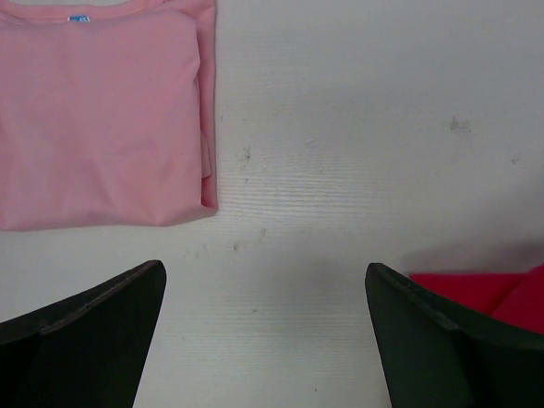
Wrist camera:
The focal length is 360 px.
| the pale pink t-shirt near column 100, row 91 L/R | left |
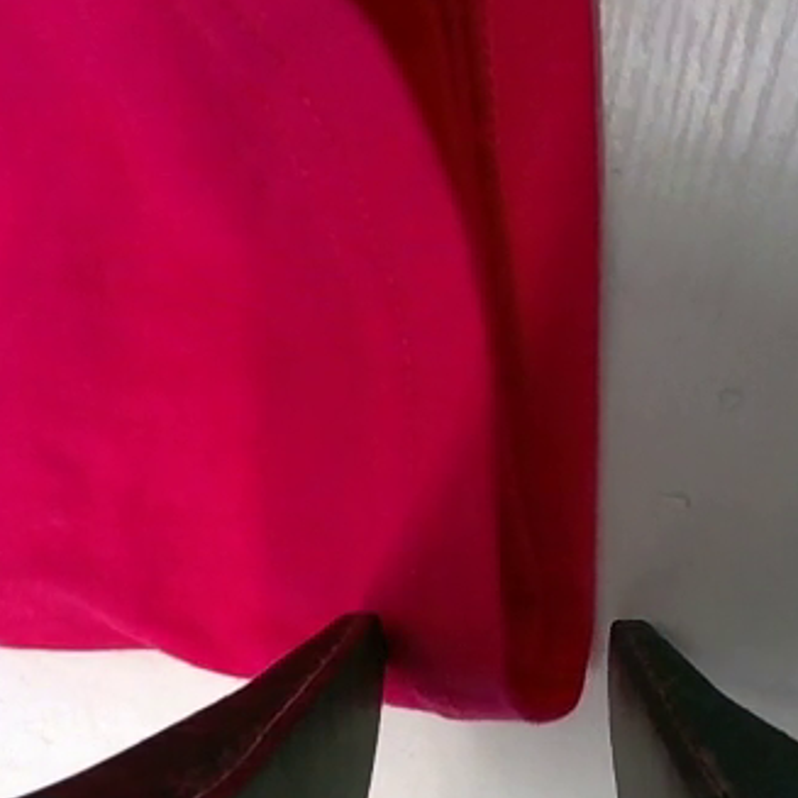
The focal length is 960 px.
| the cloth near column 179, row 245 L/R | left |
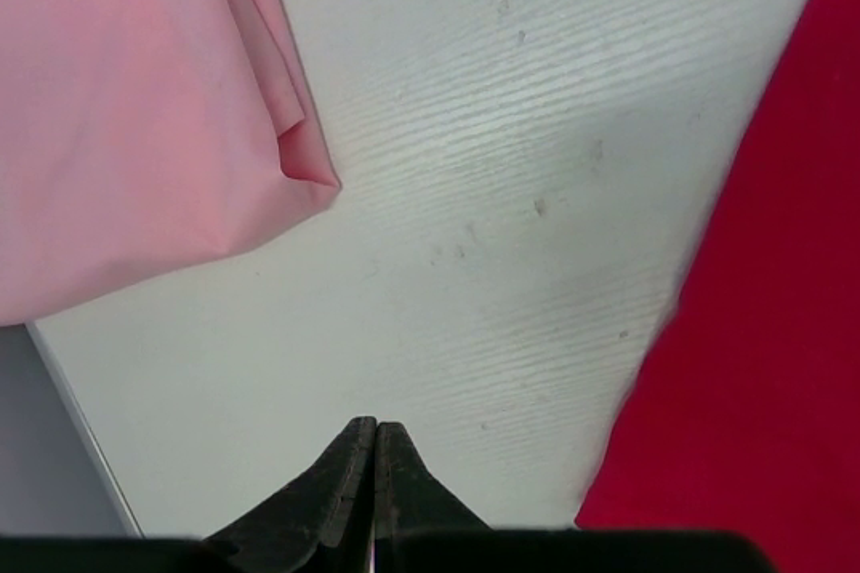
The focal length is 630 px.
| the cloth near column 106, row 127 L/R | left |
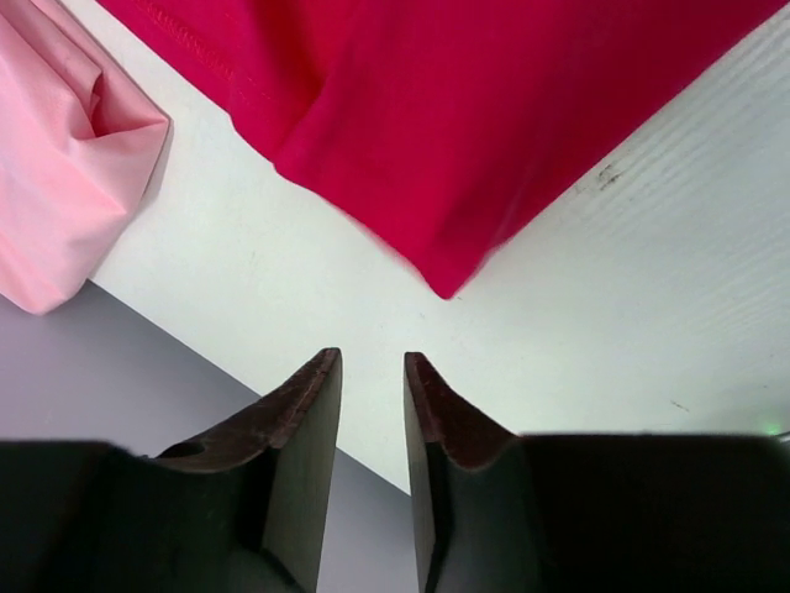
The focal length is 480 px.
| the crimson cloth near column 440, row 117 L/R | right |
